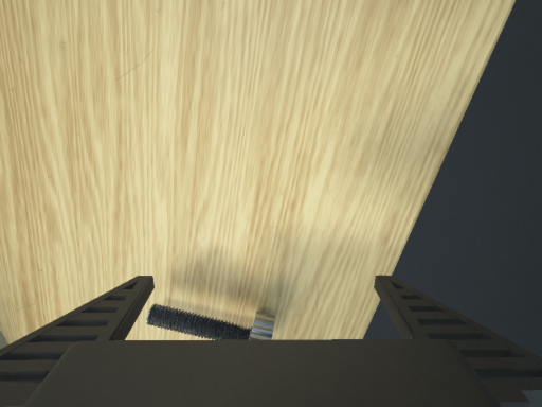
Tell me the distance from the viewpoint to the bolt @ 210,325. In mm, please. 161 millimeters
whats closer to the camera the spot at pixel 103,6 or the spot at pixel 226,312 the spot at pixel 103,6
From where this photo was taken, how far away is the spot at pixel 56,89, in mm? 139 millimeters
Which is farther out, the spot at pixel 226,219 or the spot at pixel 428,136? the spot at pixel 226,219
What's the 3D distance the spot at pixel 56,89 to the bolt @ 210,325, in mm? 138 millimeters
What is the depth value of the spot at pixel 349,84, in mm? 122 millimeters
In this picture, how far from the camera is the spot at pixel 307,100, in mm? 127 millimeters
